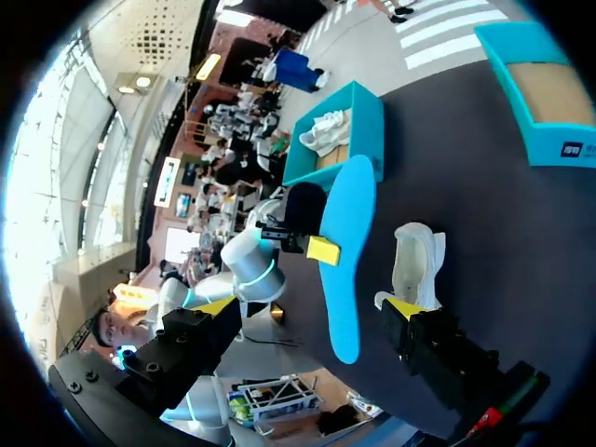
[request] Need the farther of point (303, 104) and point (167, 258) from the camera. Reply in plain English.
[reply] Seen from the camera, of point (303, 104) and point (167, 258) the further one is point (167, 258).
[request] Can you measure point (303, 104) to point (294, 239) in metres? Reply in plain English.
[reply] Point (303, 104) and point (294, 239) sit about 3.54 m from each other.
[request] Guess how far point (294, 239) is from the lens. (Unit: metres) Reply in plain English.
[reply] Point (294, 239) has a depth from the camera of 0.27 m.
